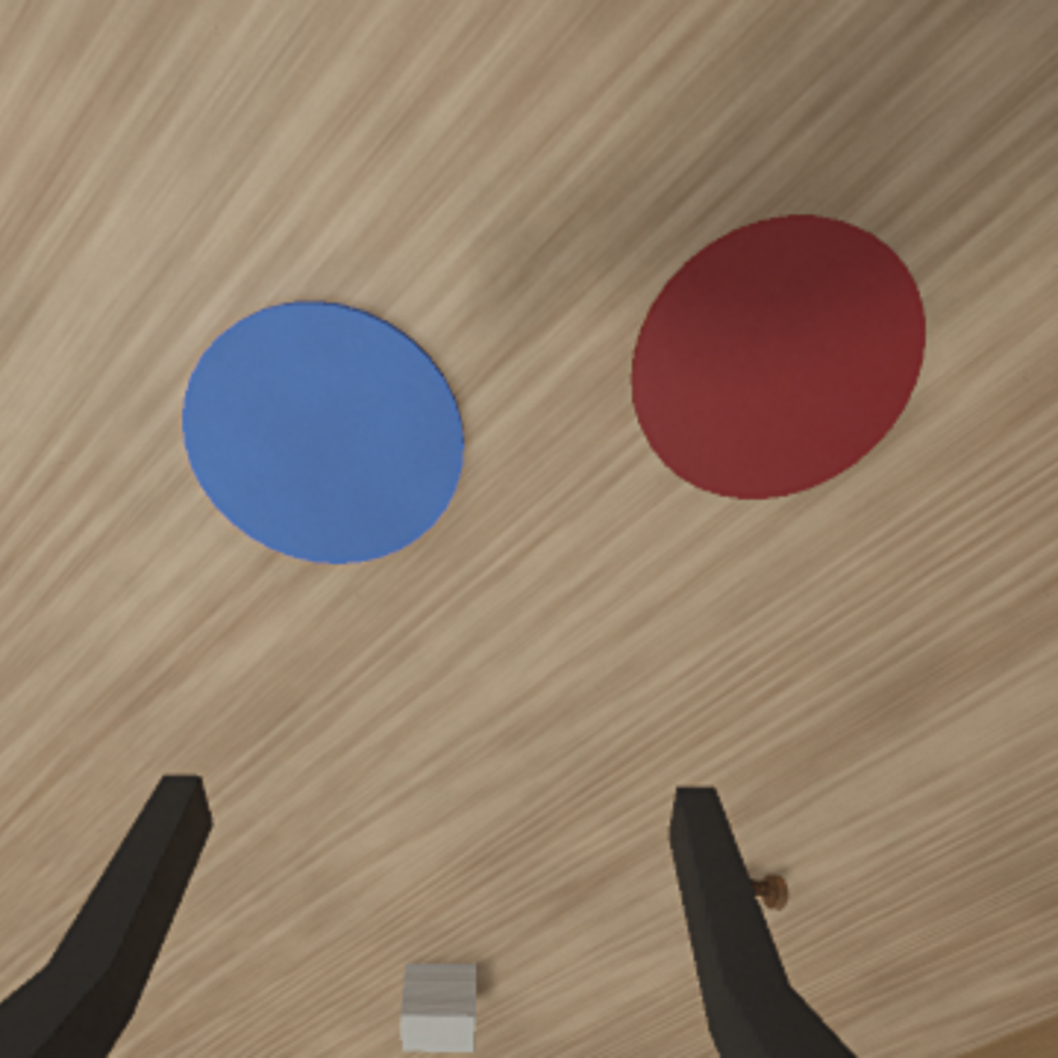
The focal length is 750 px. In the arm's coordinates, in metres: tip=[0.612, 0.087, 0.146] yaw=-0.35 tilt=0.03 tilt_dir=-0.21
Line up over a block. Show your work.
Block: at (439, 1009)
Where the gripper would land: (466, 436)
Gap right in the image ≈ -0.018 m
Gap up in the image ≈ -0.293 m
Image right, in the arm's axes = (cos(yaw), sin(yaw)) = (cos(-0.35), sin(-0.35)) = (0.939, -0.343)
Image up, in the arm's axes = (-sin(yaw), cos(yaw)) = (0.343, 0.939)
Move = gap right * image right + gap up * image up = -0.018 * (0.939, -0.343) + (-0.293) * (0.343, 0.939) = (-0.117, -0.269) m
Goal = tip + move = (0.612, 0.087) + (-0.117, -0.269) = (0.495, -0.182) m
Distance to move = sqrt((-0.117)^2 + (-0.269)^2) = 0.293 m
Already lined up (within 0.02 m)? 0.293 >= 0.02, so no
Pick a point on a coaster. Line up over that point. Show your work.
Coaster: at (324, 433)
Where the gripper would land: (466, 436)
Gap right in the image ≈ -0.046 m
Gap up in the image ≈ 0.003 m
Image right, in the arm's axes = (cos(yaw), sin(yaw)) = (cos(-0.35), sin(-0.35)) = (0.939, -0.343)
Image up, in the arm's axes = (-sin(yaw), cos(yaw)) = (0.343, 0.939)
Move = gap right * image right + gap up * image up = -0.046 * (0.939, -0.343) + 0.003 * (0.343, 0.939) = (-0.042, 0.019) m
Goal = tip + move = (0.612, 0.087) + (-0.042, 0.019) = (0.570, 0.106) m
Distance to move = sqrt((-0.042)^2 + 0.019^2) = 0.046 m
Already lined up (within 0.02 m)? 0.046 >= 0.02, so no
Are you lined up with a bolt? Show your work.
Bolt: at (771, 891)
Where the gripper would land: (466, 436)
Gap right in the image ≈ 0.139 m
Gap up in the image ≈ -0.222 m
Image right, in the arm's axes = (cos(yaw), sin(yaw)) = (cos(-0.35), sin(-0.35)) = (0.939, -0.343)
Image up, in the arm's axes = (-sin(yaw), cos(yaw)) = (0.343, 0.939)
Move = gap right * image right + gap up * image up = 0.139 * (0.939, -0.343) + (-0.222) * (0.343, 0.939) = (0.054, -0.256) m
Goal = tip + move = (0.612, 0.087) + (0.054, -0.256) = (0.666, -0.169) m
Distance to move = sqrt(0.054^2 + (-0.256)^2) = 0.262 m
Lined up (within 0.02 m)? 0.262 >= 0.02, so no
